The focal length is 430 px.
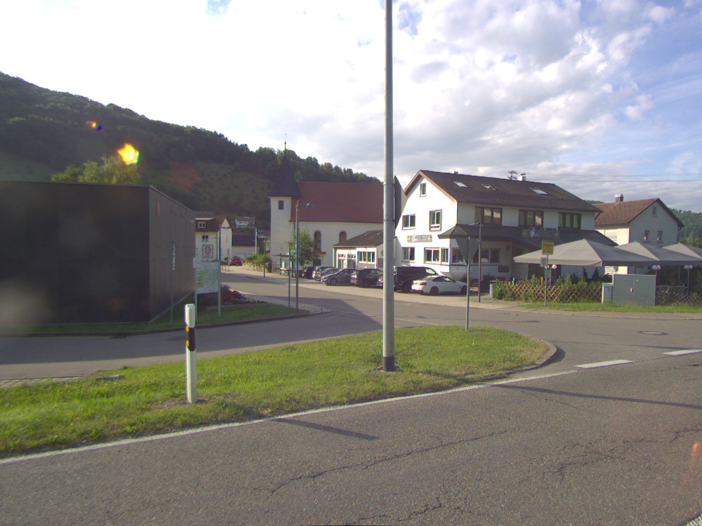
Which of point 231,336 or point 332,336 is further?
point 231,336

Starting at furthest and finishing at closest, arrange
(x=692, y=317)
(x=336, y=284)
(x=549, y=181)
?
(x=549, y=181) → (x=336, y=284) → (x=692, y=317)

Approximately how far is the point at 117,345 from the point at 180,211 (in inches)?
603

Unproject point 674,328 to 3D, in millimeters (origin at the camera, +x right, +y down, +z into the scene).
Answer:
(9531, 1859, 12674)

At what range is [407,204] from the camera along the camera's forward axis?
41597 mm

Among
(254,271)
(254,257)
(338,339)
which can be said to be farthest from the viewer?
(254,257)

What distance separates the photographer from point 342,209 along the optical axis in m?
67.8

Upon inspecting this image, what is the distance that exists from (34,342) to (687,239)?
4458 centimetres

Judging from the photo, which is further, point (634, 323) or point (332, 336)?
point (634, 323)

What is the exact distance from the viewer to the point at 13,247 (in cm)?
1752

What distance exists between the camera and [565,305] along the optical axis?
2116 centimetres

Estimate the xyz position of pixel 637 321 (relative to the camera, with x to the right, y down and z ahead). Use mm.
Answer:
(9828, 1923, 14773)

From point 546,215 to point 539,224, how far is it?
3.26 metres

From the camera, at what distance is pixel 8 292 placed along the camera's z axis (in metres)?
17.6

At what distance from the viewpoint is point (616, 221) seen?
47.6m

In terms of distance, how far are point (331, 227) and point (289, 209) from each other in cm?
717

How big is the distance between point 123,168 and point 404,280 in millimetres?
41272

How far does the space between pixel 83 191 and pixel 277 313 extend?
938 centimetres

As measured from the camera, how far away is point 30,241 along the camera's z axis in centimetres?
1762

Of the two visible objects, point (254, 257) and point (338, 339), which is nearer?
point (338, 339)

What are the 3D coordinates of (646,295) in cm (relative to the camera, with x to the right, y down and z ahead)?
(1508, 159, 2195)

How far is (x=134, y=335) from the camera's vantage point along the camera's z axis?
47.8 ft

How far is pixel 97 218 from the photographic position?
18.1m
